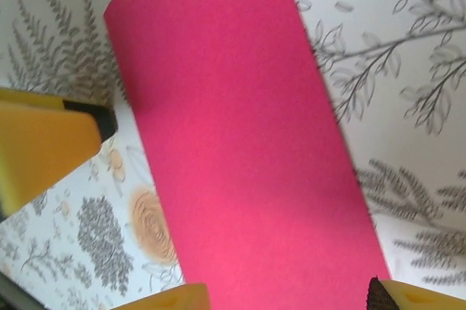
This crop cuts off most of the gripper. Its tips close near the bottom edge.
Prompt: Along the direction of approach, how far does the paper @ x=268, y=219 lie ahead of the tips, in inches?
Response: 1.9 inches

